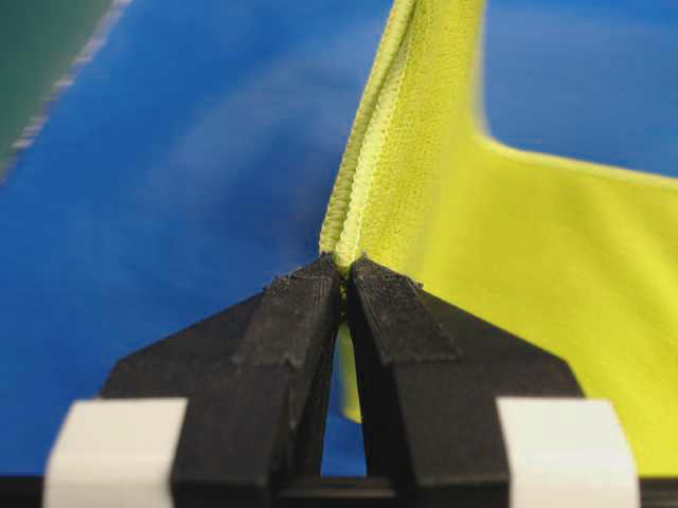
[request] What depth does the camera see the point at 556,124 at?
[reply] 32.0 cm
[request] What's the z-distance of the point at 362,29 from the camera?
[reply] 35.9 cm
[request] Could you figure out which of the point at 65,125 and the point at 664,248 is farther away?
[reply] the point at 65,125
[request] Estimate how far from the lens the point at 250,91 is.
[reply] 34.4 cm
